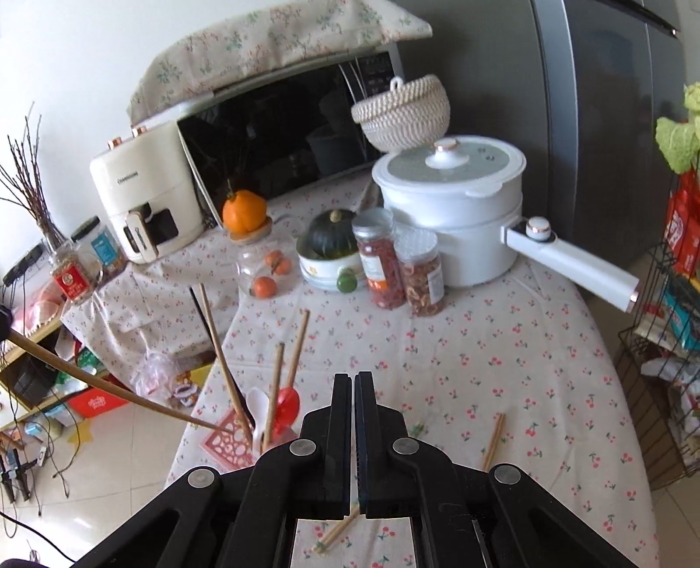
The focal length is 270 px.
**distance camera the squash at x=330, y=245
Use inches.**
21.0 inches

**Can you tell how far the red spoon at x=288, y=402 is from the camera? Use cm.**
24.3 centimetres

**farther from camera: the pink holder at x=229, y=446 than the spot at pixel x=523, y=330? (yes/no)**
no

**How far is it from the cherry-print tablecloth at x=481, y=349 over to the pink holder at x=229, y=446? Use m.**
0.338 metres

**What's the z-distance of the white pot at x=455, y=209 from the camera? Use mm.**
394 millimetres

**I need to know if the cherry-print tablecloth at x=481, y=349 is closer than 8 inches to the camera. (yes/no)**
no

